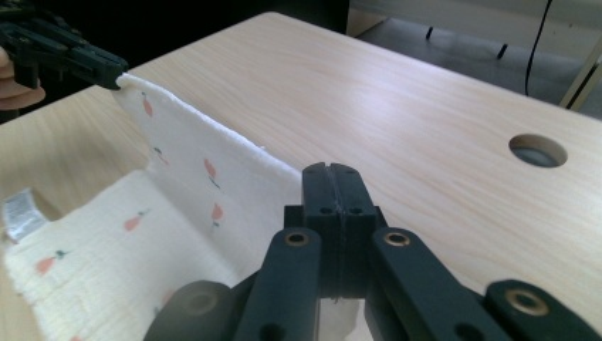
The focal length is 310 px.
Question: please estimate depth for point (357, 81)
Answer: It's 42.7 cm away.

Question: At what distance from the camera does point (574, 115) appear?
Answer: About 33.4 cm from the camera.

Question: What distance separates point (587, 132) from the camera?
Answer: It's roughly 31.5 cm from the lens.

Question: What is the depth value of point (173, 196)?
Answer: Looks like 31.3 cm.

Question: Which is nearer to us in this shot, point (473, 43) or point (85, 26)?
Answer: That would be point (85, 26).

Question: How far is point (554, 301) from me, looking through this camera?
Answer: Its depth is about 5.3 cm.

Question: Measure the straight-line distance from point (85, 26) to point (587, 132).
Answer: About 95.4 cm, straight-line.

